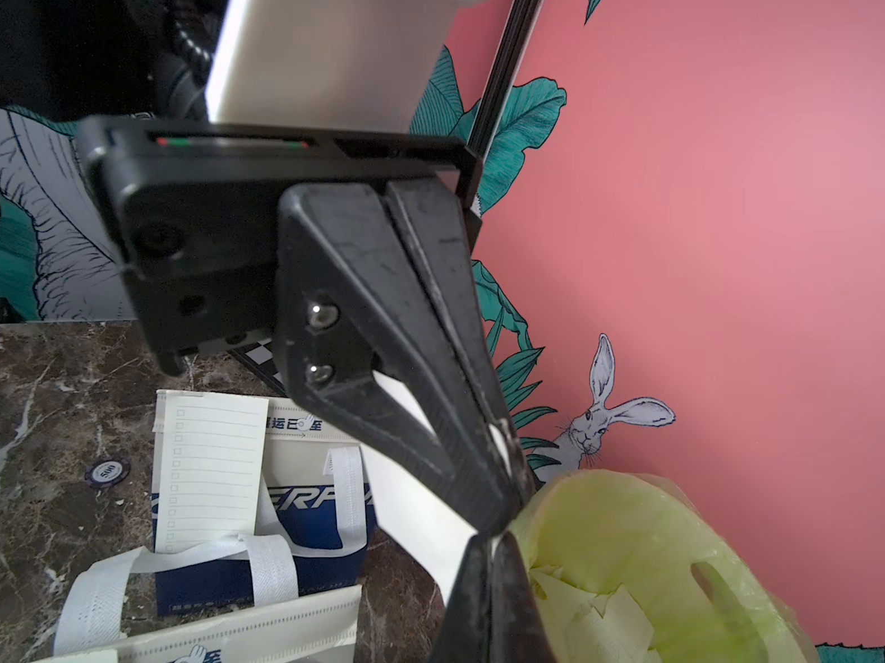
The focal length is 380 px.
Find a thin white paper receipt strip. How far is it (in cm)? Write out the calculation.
Pixel: (215, 426)
Endpoints: (210, 540), (214, 393)
Apparent size = √((214 − 210)² + (540 − 393)²) = 147 px
True size ≈ 11.9 cm
Distance = focal length × true size / apparent size = 380 × 11.9 / 147 = 30.8 cm
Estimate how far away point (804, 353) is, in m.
0.443
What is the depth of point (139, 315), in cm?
8.9
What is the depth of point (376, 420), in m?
0.104
